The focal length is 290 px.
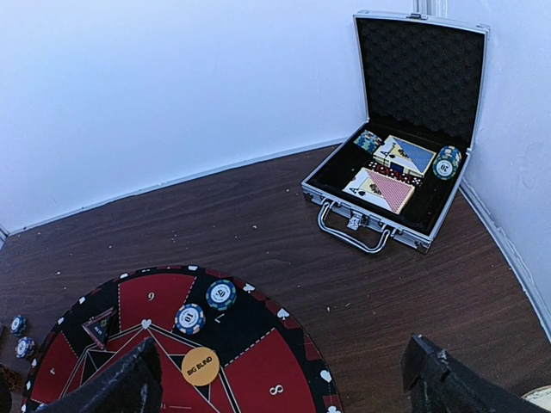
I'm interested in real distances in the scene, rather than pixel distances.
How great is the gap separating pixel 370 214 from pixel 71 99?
0.564 metres

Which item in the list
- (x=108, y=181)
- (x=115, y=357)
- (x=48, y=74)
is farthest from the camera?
(x=108, y=181)

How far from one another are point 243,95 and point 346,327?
402 mm

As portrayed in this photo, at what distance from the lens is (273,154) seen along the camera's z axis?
569 mm

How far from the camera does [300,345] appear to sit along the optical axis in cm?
29.6

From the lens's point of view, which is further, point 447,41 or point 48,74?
point 48,74

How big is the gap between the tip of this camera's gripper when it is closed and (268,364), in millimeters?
230

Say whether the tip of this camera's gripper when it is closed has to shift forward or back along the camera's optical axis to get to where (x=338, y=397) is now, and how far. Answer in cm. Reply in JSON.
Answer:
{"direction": "forward", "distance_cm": 15.4}

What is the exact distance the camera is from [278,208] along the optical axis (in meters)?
0.457

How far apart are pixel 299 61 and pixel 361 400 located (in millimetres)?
492

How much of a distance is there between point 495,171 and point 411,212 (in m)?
0.183

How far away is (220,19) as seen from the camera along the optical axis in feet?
1.291

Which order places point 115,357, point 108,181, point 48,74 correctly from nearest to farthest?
point 115,357 → point 48,74 → point 108,181

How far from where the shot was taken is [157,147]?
535 mm

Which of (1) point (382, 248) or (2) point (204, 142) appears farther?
(2) point (204, 142)

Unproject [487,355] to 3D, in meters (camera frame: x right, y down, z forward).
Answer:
(0.226, 0.165, 0.232)

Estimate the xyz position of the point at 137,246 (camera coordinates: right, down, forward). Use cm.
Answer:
(-24.6, 7.3, 46.0)

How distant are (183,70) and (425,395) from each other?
1.688 feet

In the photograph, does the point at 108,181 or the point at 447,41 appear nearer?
the point at 447,41

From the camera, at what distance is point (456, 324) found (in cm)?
26.9

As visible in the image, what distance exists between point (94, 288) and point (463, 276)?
0.553 m

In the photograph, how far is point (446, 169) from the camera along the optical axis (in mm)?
402

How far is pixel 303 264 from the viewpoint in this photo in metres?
0.375

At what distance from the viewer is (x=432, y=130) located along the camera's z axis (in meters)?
0.447

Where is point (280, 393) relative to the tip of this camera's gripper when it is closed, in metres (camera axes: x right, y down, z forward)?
(-0.001, 0.143, 0.168)

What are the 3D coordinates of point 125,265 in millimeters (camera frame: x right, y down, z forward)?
(-258, 103, 434)

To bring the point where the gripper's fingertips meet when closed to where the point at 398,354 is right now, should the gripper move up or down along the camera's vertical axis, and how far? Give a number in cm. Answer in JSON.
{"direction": "down", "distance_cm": 10.5}
